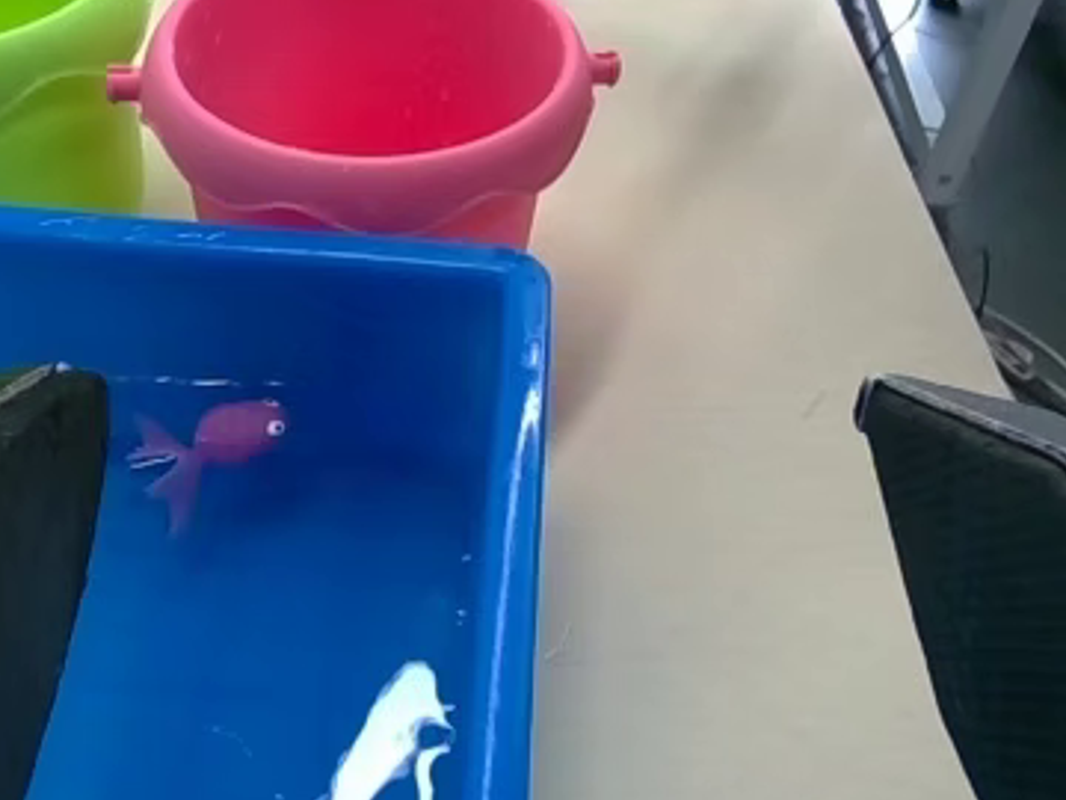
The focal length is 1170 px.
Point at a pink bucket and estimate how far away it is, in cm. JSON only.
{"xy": [294, 69], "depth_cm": 35.1}
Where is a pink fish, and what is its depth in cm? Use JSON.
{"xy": [235, 434], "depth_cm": 30.7}
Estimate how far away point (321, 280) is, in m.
0.283
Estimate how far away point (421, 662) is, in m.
0.270
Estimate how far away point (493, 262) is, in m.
0.273
